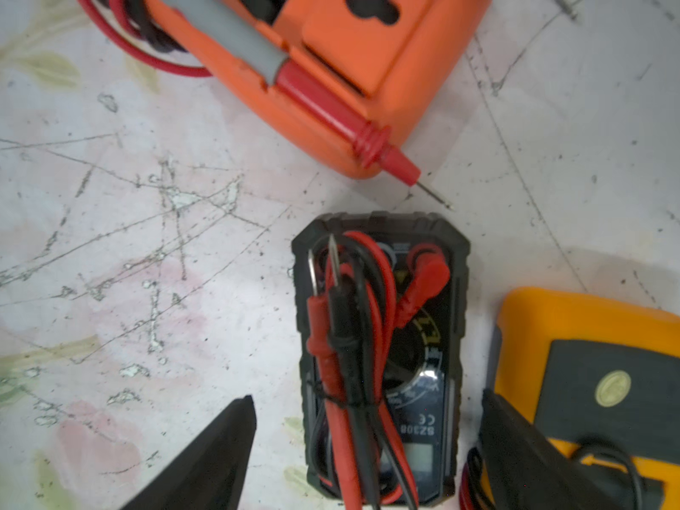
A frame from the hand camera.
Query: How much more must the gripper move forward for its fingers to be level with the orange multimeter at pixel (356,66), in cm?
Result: 3.1 centimeters
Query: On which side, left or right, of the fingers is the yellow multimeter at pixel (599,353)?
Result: Right
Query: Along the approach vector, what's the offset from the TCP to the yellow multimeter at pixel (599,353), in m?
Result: 0.010 meters
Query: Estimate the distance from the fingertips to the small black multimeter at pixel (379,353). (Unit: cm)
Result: 2.3 centimeters
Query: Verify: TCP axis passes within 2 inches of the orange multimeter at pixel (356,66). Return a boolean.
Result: False
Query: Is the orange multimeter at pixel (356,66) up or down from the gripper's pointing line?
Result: Up
